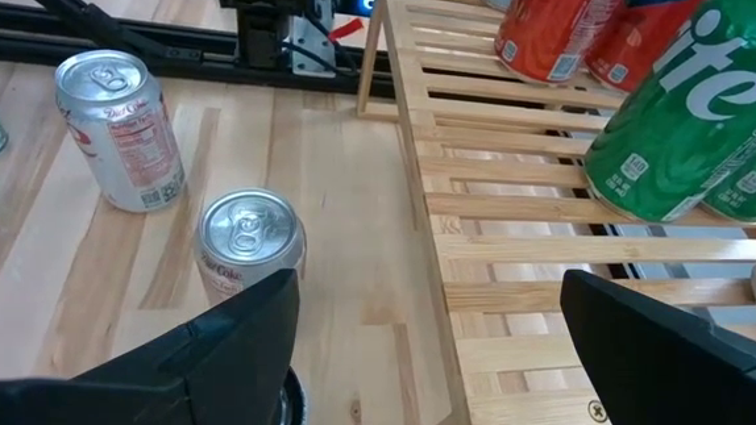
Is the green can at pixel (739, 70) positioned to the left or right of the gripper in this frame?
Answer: Right
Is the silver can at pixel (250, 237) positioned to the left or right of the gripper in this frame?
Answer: Left
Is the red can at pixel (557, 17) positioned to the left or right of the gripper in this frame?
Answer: Right
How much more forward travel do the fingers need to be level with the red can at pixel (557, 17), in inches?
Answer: About 8.1 inches
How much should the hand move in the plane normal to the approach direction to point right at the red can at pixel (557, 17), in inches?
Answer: Right 3.5 inches, then up 3.2 inches
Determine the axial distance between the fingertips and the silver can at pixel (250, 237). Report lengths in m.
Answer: About 0.128 meters
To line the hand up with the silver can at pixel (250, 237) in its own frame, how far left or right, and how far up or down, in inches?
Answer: Left 3.8 inches, then down 1.6 inches
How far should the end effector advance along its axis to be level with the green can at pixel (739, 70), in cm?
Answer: About 8.7 centimeters
